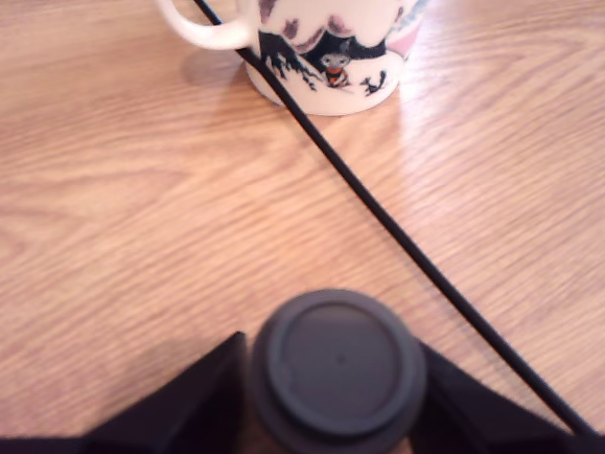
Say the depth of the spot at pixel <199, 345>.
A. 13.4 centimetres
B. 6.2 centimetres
A
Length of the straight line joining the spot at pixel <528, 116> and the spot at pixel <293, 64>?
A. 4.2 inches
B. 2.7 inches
A
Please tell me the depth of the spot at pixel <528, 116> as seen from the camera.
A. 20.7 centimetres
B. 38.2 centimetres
A
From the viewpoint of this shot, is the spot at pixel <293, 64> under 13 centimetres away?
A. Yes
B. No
B
